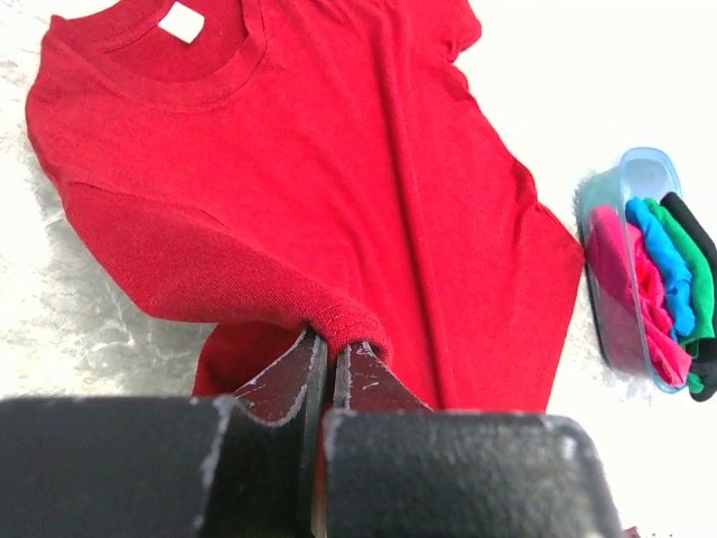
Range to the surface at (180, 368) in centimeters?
31.0cm
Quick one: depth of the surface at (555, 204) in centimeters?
63.2cm
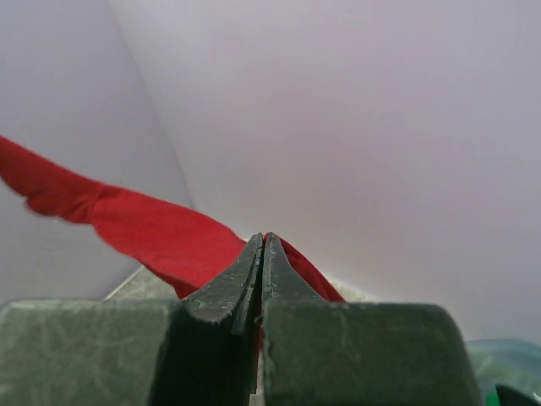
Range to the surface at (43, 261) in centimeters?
72.3cm
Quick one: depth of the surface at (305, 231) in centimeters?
74.3cm
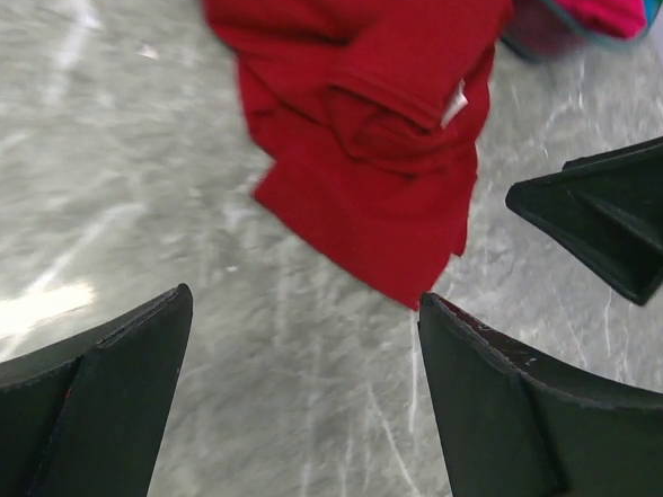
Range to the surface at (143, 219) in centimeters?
27.5cm
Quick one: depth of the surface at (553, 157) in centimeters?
43.8cm
